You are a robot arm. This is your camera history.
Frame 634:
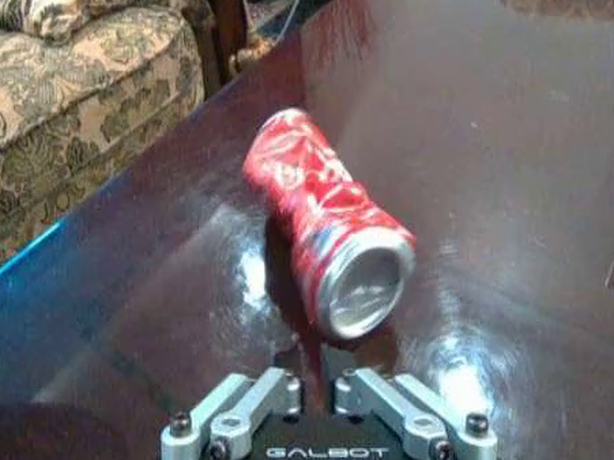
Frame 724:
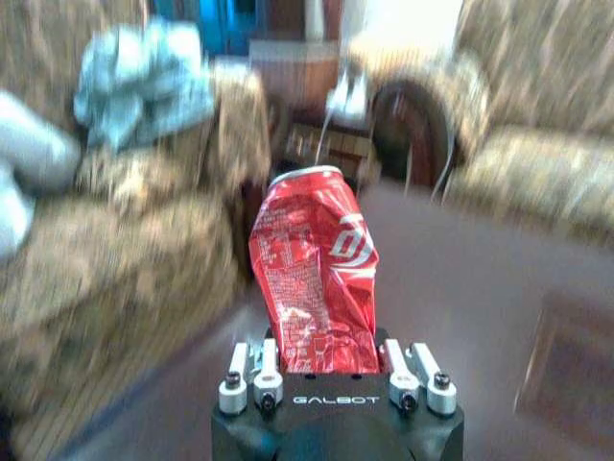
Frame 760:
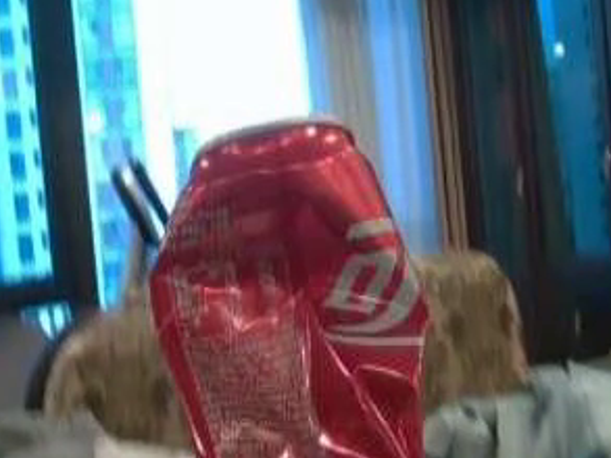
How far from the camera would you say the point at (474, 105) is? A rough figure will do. 324 centimeters
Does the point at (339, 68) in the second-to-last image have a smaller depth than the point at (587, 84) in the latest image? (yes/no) yes
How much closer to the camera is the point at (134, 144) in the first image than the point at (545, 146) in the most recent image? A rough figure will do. 202 centimeters
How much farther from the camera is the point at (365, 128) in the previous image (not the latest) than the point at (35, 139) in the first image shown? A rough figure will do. 69 centimeters
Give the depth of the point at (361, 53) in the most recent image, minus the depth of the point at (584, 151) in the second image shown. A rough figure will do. 226 centimeters
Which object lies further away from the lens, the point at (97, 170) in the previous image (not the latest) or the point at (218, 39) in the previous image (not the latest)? the point at (218, 39) in the previous image (not the latest)
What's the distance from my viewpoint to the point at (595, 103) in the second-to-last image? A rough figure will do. 124 centimeters
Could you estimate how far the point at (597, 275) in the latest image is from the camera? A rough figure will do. 257 centimeters
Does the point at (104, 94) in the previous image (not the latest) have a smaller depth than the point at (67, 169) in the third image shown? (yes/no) yes
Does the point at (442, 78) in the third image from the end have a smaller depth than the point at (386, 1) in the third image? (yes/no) yes
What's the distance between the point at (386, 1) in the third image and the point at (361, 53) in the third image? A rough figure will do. 23 centimeters
